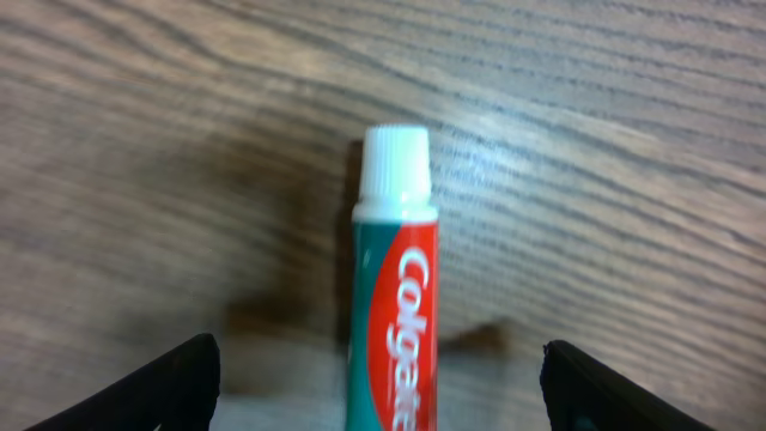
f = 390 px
Depth estimate for the toothpaste tube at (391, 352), please. (Unit: centimeters) Roughly is fine.
9 cm
